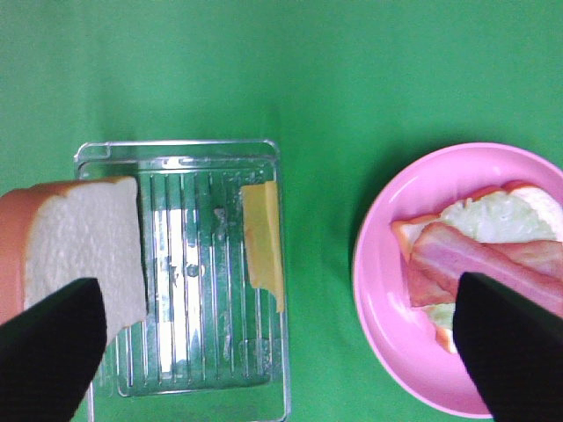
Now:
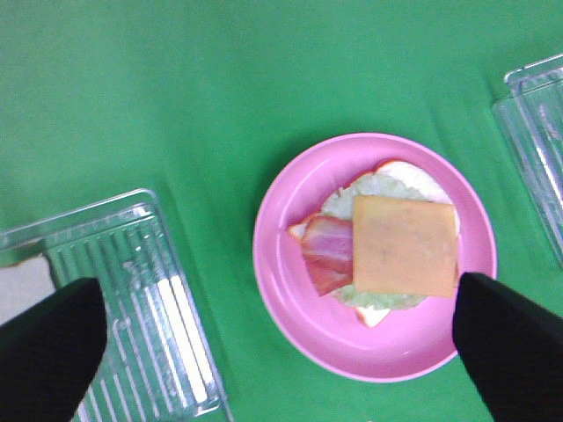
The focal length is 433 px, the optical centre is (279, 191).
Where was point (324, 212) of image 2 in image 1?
[443, 219]
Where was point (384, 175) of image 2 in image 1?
[520, 199]
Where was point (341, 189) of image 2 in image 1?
[469, 200]
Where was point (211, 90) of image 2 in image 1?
[354, 50]
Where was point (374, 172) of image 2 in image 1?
[507, 192]
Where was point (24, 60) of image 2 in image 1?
out of view
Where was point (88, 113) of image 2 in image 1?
[218, 37]
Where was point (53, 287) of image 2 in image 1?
[136, 214]
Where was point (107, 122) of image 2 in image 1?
[235, 53]
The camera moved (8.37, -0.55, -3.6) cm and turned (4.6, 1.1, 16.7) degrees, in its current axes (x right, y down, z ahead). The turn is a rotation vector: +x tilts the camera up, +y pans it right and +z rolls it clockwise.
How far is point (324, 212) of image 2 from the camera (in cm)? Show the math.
In image 1: (443, 219)
Lens distortion: small
Without the rotation = (443, 219) rotated by (-4.6, -1.1, -16.7) degrees = (440, 206)
Shift in x = 440 − 324 = 116 px
Pixels from centre = 440 − 279 = 161 px
Depth = (focal length × move right − pixels from centre × move ahead) ÷ shift = (433 × 8.37 − 161 × (-3.6)) ÷ 116 = (3624.21 − (-579.6)) ÷ 116 = 4203.81 ÷ 116 = 36.2 cm
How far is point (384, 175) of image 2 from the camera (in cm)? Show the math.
In image 1: (520, 199)
Lens distortion: small
Without the rotation = (520, 199) rotated by (-4.6, -1.1, -16.7) degrees = (506, 165)
Shift in x = 506 − 384 = 122 px
Pixels from centre = 506 − 279 = 227 px
Depth = (focal length × move right − pixels from centre × move ahead) ÷ shift = (433 × 8.37 − 227 × (-3.6)) ÷ 122 = (3624.21 − (-817.2)) ÷ 122 = 4441.41 ÷ 122 = 36.4 cm
